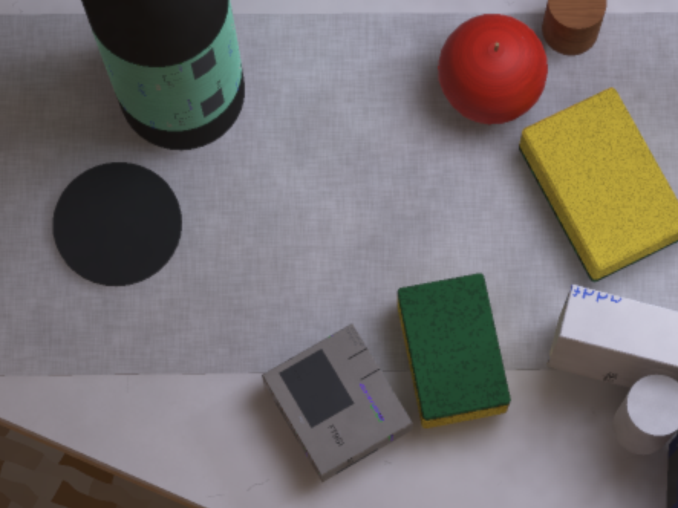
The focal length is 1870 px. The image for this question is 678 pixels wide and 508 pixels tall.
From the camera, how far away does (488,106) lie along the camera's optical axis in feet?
4.134

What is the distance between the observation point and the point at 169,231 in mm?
1289

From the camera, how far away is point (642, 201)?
4.128 feet

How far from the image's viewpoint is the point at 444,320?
48.68 inches

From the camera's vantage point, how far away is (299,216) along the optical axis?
1.295 meters

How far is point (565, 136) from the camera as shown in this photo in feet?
4.172

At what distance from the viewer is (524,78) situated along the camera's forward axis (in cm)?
125.5

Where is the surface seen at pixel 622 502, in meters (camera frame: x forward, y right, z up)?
(1.237, 0.189, -0.166)

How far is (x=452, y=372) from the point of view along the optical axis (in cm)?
122.7

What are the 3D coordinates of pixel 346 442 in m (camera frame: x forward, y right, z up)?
(1.224, 0.005, -0.124)

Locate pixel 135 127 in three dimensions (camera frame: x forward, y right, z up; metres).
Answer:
(1.300, -0.139, 0.087)

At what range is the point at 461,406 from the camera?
1220 millimetres
